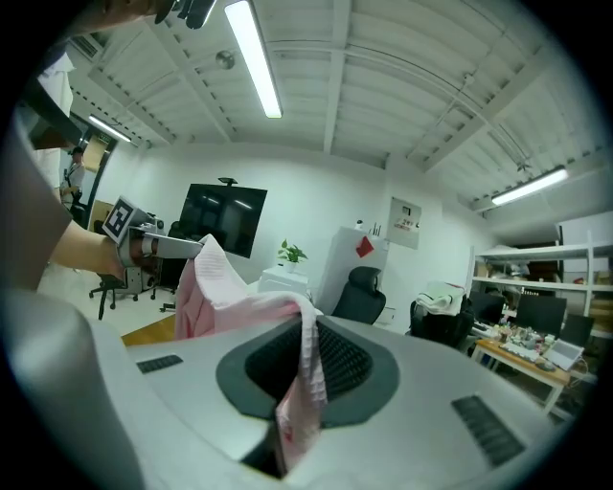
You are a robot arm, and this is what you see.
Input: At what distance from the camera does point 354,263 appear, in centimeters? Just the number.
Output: 125
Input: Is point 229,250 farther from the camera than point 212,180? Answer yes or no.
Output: no
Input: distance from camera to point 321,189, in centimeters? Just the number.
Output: 187
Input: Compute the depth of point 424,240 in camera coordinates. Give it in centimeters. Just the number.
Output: 158
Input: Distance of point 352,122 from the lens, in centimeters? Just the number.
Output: 145
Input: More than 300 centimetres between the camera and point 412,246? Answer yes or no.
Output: no
